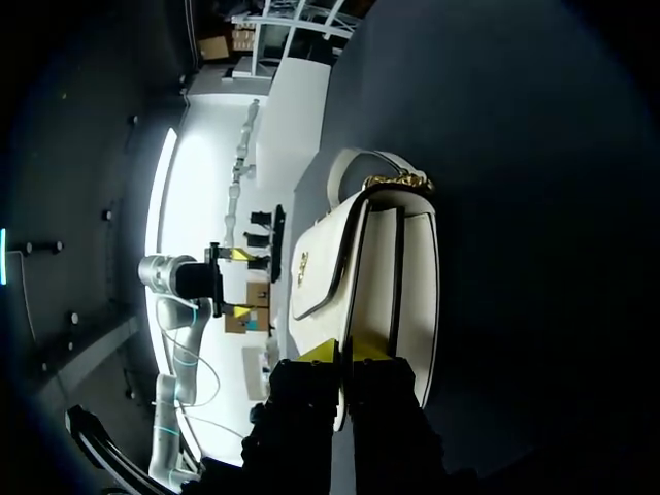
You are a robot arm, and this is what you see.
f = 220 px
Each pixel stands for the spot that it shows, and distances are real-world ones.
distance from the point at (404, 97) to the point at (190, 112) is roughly 152 inches
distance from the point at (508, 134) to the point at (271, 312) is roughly 112 inches
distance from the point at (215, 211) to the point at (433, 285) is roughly 122 inches
